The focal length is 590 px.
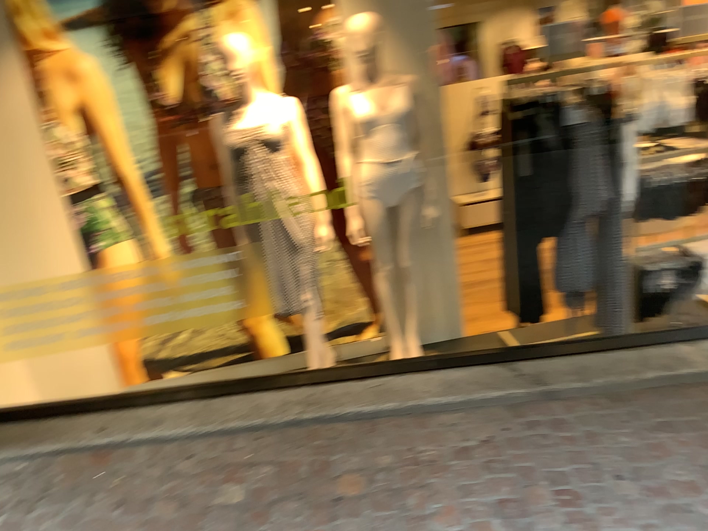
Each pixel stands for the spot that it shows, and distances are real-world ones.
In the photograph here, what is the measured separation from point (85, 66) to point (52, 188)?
630 millimetres

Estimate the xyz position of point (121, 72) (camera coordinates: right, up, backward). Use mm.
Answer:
(-1075, 921, -2785)

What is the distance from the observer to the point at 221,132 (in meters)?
2.68

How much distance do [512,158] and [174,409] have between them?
1.90 m

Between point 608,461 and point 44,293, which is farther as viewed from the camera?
point 44,293

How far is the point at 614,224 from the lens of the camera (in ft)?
9.76

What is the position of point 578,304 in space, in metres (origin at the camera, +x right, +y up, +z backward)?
(1.25, -0.21, -3.19)

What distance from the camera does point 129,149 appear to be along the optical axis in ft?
9.45

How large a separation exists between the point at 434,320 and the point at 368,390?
78.3 inches

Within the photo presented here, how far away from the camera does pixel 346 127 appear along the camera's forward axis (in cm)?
274

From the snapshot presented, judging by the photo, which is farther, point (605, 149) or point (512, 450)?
point (605, 149)

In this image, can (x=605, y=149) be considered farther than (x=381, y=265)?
No

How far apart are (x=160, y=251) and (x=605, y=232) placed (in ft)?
7.13

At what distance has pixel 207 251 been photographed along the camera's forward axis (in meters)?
2.59

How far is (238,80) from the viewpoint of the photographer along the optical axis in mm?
2820

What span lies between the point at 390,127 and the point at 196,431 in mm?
1664

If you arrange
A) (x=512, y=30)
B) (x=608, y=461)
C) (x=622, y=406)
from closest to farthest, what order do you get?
1. (x=608, y=461)
2. (x=622, y=406)
3. (x=512, y=30)

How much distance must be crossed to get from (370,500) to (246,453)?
552mm

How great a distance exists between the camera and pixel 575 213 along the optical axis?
9.28 ft

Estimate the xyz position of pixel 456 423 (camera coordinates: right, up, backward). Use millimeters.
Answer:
(441, -640, -2383)

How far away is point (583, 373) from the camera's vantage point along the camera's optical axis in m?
2.57

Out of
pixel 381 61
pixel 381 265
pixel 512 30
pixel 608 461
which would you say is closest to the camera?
pixel 608 461

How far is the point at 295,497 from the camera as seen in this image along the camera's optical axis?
2.02 m
